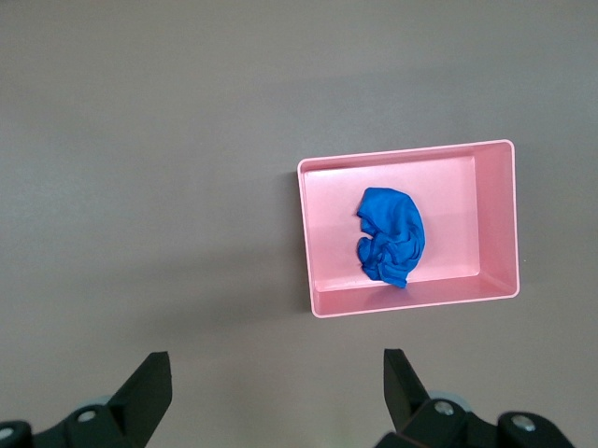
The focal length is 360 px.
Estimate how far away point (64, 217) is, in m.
0.63
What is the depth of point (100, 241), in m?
0.64
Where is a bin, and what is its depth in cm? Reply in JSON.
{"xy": [495, 225], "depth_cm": 59.1}
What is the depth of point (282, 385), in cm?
67.6
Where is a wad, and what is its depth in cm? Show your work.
Pixel: (391, 236)
Edge pixels: (391, 189), (391, 284)
Span in the image = 284 - 189 = 95 px
Physical span: about 16.6 cm
Depth = focal length * physical span / span in the image = 360 * 16.6 / 95 = 62.9 cm
